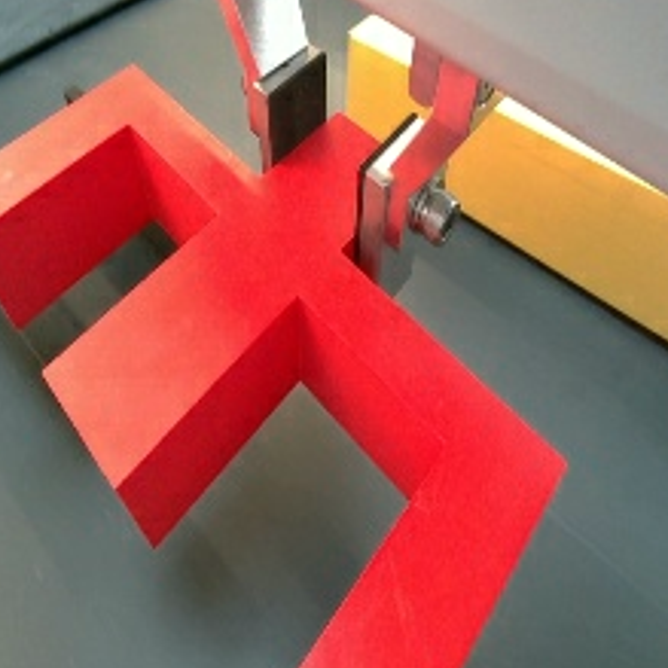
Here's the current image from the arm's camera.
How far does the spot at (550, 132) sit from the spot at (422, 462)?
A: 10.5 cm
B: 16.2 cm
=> B
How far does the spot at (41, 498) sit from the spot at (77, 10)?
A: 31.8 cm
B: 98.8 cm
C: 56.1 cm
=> A
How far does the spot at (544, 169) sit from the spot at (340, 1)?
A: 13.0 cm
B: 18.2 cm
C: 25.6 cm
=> C
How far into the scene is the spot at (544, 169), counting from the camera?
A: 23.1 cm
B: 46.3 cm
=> A
